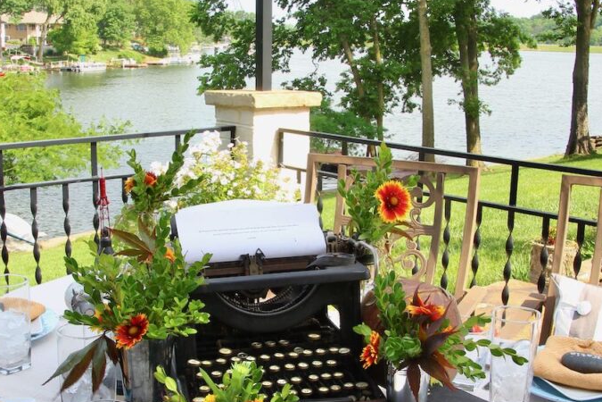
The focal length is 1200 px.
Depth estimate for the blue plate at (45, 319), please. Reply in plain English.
The depth of the blue plate at (45, 319) is 2.11 m.
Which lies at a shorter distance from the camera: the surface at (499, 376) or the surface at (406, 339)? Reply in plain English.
Of the two, the surface at (499, 376) and the surface at (406, 339), the one nearest the camera is the surface at (406, 339).
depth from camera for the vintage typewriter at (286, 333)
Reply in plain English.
The vintage typewriter at (286, 333) is at a depth of 1.74 m.
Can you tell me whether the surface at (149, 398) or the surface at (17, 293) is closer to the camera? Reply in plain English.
Comparing the surface at (149, 398) and the surface at (17, 293), the smaller distance from the camera belongs to the surface at (149, 398).
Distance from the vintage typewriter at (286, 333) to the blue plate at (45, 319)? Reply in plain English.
The Euclidean distance from the blue plate at (45, 319) to the vintage typewriter at (286, 333) measures 0.57 m.
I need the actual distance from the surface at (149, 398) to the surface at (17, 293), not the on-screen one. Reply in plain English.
The actual distance between the surface at (149, 398) and the surface at (17, 293) is close to 0.43 m.
